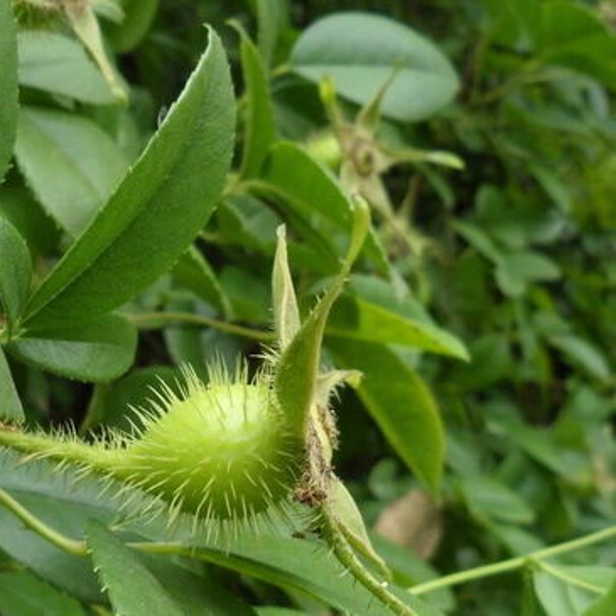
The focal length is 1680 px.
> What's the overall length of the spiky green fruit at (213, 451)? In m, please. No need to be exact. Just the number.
0.03
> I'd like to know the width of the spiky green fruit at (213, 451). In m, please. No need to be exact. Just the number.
0.02
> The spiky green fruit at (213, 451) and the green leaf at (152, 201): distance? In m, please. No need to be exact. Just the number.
0.04
